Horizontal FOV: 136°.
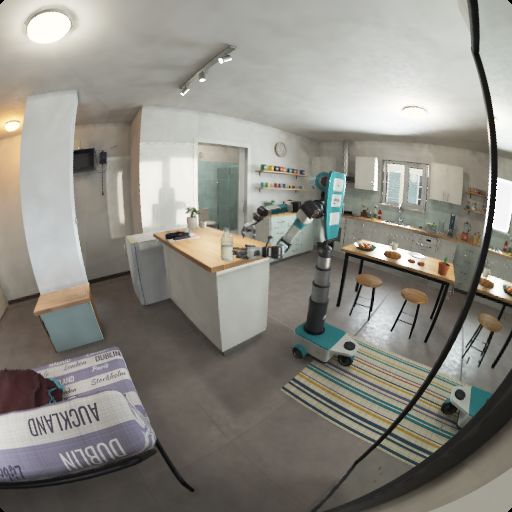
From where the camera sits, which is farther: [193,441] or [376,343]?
[376,343]

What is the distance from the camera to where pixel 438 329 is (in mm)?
1826

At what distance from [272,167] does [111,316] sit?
338.7cm

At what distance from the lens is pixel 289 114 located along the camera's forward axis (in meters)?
2.78

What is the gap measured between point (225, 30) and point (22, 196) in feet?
7.34

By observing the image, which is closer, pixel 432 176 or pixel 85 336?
pixel 85 336

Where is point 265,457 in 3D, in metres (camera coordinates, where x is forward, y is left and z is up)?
(0.860, -0.055, -1.158)

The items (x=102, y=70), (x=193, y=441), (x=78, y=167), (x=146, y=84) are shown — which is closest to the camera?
(x=193, y=441)

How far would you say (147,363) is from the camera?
5.023 feet

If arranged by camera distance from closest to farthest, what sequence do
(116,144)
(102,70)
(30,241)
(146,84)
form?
(102,70) < (30,241) < (146,84) < (116,144)

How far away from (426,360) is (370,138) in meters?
3.96

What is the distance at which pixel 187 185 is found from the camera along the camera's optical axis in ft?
9.36

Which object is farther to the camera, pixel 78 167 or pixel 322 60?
pixel 78 167

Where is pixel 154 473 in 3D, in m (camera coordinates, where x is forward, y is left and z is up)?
(0.664, 0.565, -1.212)

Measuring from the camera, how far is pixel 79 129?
6.816ft

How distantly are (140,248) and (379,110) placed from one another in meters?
3.42

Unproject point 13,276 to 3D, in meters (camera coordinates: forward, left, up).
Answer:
(1.804, 3.763, -0.318)

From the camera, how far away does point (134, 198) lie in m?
2.78

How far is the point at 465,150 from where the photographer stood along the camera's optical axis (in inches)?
87.30

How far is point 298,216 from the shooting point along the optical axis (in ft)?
4.55

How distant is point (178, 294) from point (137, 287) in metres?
0.59

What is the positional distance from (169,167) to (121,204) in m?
1.10

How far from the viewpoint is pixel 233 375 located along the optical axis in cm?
151.5
